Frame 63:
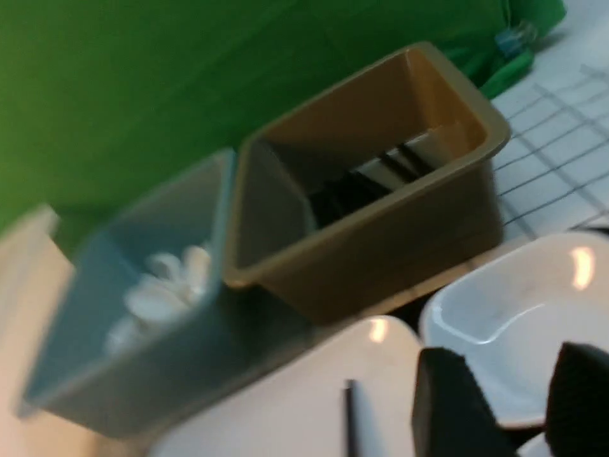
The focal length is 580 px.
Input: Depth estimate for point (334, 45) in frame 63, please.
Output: 63.5 cm
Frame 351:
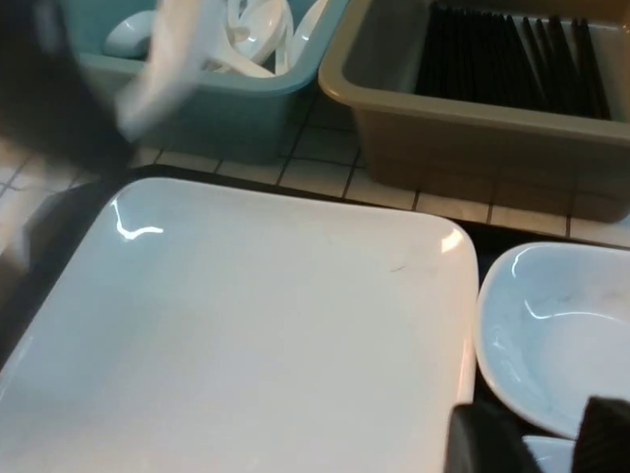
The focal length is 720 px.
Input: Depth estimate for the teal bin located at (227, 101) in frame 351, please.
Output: 46.4 cm
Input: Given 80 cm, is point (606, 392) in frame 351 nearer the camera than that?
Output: yes
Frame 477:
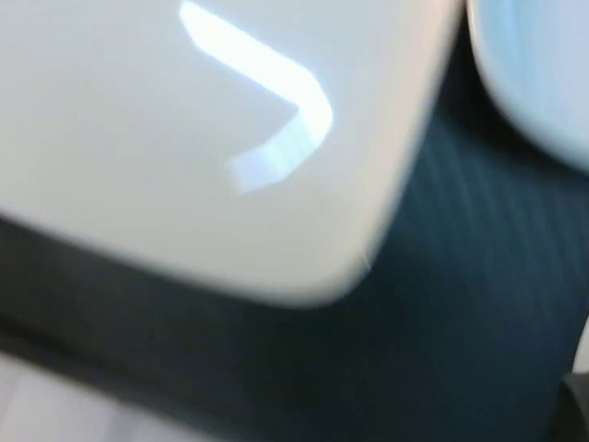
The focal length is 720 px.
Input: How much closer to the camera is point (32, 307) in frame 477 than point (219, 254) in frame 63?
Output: 18.9 cm
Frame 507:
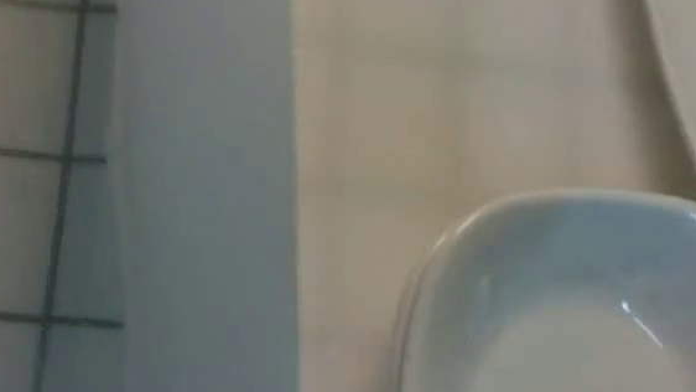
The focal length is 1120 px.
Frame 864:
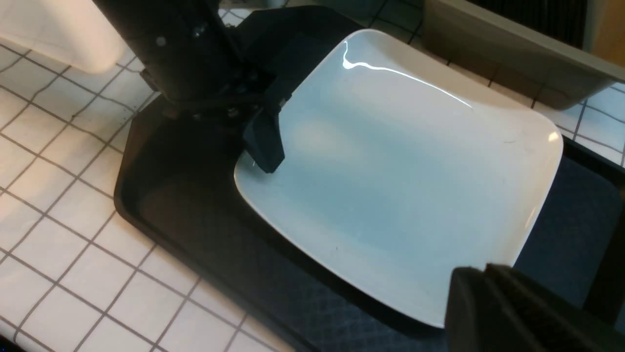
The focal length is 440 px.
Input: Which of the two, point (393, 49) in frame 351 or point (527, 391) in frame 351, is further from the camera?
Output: point (393, 49) in frame 351
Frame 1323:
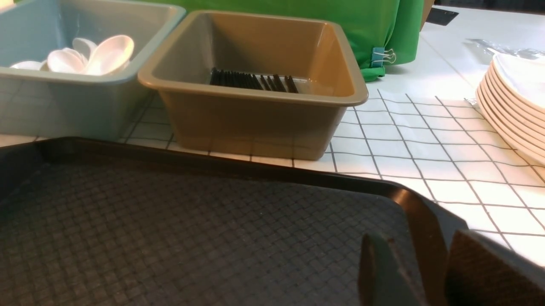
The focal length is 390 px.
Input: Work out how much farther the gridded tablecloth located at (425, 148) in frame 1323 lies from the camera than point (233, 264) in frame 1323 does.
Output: 18.0 cm
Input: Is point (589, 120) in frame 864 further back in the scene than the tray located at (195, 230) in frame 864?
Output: yes
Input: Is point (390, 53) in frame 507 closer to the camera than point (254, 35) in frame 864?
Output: yes
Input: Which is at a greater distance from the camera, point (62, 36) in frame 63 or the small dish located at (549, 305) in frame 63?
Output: point (62, 36) in frame 63
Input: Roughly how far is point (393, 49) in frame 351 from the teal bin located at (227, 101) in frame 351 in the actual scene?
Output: 16.4 cm
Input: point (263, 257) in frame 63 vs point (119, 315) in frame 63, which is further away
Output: point (119, 315) in frame 63
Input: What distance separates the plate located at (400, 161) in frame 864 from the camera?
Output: 42.3 cm
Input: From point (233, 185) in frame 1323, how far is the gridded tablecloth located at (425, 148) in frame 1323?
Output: 25.4 cm
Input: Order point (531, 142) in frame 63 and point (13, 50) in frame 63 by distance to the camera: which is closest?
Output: point (531, 142) in frame 63
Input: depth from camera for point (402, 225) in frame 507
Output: 35.4 cm
